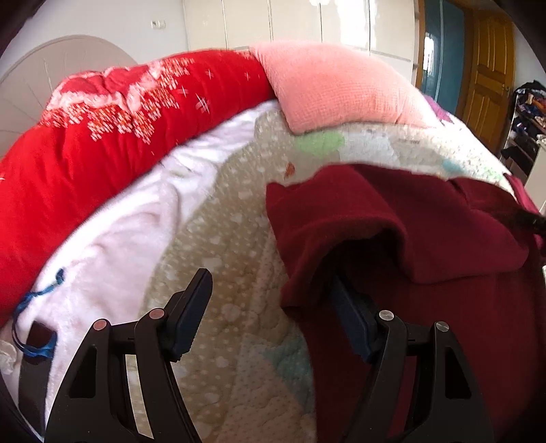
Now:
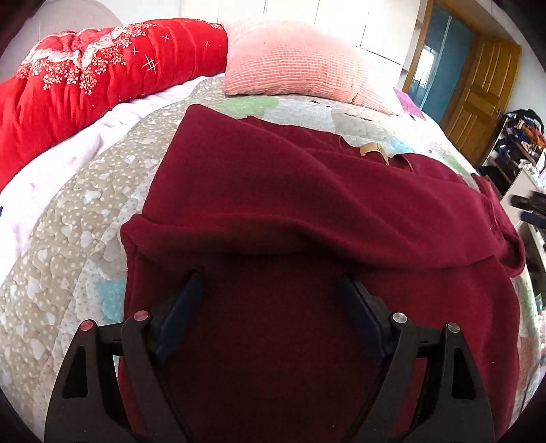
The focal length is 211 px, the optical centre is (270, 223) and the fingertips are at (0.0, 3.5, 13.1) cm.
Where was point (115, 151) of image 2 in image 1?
[212, 209]
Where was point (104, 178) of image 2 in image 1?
[217, 242]
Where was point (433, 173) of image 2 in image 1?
[482, 194]
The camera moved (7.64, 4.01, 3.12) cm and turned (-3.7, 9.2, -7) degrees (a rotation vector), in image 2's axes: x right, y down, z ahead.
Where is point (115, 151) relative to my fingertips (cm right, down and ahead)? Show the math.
Match in image 1: (212, 209)
Lens distortion: too large to triangulate
Depth by eye ≈ 17.6 cm
Right of the camera ≈ -17.1 cm
Down from the camera ≈ -7.9 cm
Offset = (right, down, depth) - fingertips = (-17.1, -7.9, 17.6) - (0.0, 3.5, 13.1) = (-17.1, -11.4, 4.5) cm
Would closing now pinch that exact spot? no
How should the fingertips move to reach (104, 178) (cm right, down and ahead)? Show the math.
Match in image 1: (217, 242)
Lens distortion: too large to triangulate
Depth by eye ≈ 15.0 cm
Right of the camera ≈ -15.6 cm
Down from the camera ≈ -4.2 cm
Offset = (right, down, depth) - fingertips = (-15.6, -4.2, 15.0) - (0.0, 3.5, 13.1) = (-15.6, -7.7, 1.9) cm
Would closing now pinch that exact spot? no
